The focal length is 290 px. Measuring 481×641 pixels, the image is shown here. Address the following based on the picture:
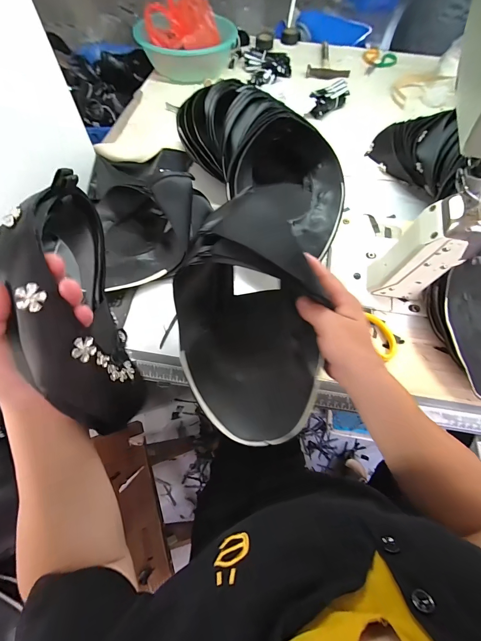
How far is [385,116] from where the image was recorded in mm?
792

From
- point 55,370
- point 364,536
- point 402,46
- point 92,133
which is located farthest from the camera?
point 402,46

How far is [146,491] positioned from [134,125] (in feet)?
3.00

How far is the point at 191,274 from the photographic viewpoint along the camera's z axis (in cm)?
36.1

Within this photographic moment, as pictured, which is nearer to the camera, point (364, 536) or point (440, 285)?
point (364, 536)

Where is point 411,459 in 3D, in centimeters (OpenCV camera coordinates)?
(16.9, 13.8, 28.8)

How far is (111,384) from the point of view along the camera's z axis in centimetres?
27.3

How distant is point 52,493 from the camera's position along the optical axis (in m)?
0.27

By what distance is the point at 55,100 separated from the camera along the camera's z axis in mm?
605

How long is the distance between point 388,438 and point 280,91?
36.05 inches

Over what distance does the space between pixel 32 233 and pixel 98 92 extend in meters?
0.97

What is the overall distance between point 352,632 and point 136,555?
22.13 inches

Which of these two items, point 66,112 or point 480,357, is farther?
point 66,112

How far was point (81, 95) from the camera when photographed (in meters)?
0.90

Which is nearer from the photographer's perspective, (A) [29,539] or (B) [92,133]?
(A) [29,539]

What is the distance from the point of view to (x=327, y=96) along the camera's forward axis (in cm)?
79.0

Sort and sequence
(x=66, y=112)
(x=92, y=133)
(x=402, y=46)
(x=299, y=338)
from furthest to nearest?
(x=402, y=46), (x=92, y=133), (x=66, y=112), (x=299, y=338)

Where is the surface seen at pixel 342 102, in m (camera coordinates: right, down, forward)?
(0.292, -0.624, 0.832)

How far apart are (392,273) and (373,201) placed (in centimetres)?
31.6

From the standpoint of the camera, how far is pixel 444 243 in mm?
319

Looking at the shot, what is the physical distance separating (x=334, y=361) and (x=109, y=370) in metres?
0.22

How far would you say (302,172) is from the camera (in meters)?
0.50

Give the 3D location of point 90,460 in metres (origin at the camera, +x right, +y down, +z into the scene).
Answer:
(-0.147, 0.137, 0.284)
